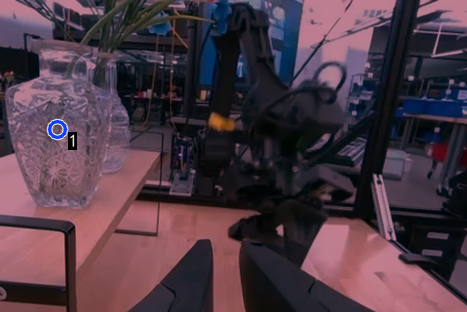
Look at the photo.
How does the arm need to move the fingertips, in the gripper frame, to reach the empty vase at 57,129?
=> 11.0 cm to the left, 1.3 cm up and 15.1 cm forward from the fingertips.
